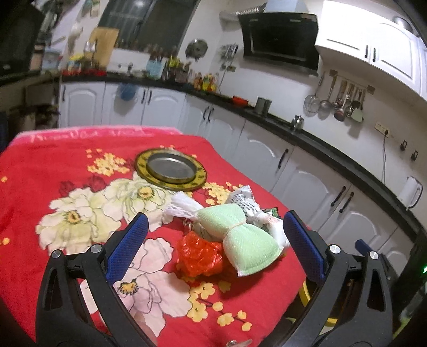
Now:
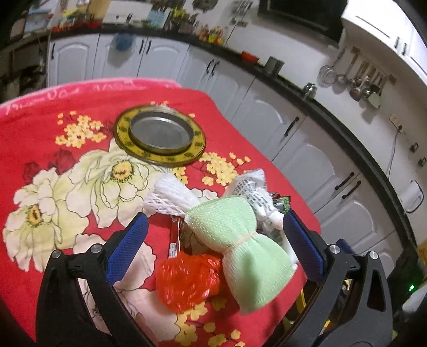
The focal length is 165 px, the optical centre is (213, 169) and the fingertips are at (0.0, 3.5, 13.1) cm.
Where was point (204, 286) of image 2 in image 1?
[210, 259]
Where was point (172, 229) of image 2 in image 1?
[184, 230]
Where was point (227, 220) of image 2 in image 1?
[224, 214]
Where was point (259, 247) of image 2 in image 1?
[248, 230]
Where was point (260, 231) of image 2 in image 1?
[249, 223]
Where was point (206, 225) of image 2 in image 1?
[209, 217]
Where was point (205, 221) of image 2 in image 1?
[208, 216]
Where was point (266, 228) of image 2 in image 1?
[256, 225]
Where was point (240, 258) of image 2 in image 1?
[234, 235]
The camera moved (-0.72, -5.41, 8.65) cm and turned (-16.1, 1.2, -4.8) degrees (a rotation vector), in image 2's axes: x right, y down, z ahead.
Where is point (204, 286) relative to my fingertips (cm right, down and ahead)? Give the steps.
In image 1: (210, 259)
Lens distortion: too large to triangulate
Depth by eye ≈ 12.5 cm
Right of the camera ≈ -0.8 cm
Down from the camera ≈ 10.9 cm
From the fingertips = (right, down, depth) − fingertips = (-0.8, 10.9, 12.5) − (0.0, 3.5, 13.1) = (-0.8, 7.4, -0.6) cm
Between the fingers? no
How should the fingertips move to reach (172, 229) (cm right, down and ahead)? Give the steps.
In image 1: (184, 230)
Lens distortion: small
With the camera's turn undone = (184, 230) rotated by (16.1, -1.2, 4.8) degrees = (179, 179)
Parallax in y = 179 − 229 = -50 px
Pixels from centre = 179 − 169 = 10 px
Depth = (focal length × move down − pixels from centre × move ahead) ÷ parallax = (165 × (-5.41) − 10 × 8.65) ÷ (-50) = (-892.65 − 86.5) ÷ (-50) = -979.15 ÷ (-50) = 19.6 cm
Right of the camera ≈ -5.3 cm
Down from the camera ≈ 7.6 cm
From the fingertips = (right, down, depth) − fingertips = (-5.3, 7.6, 19.6) − (0.0, 3.5, 13.1) = (-5.3, 4.1, 6.5) cm
Between the fingers? no
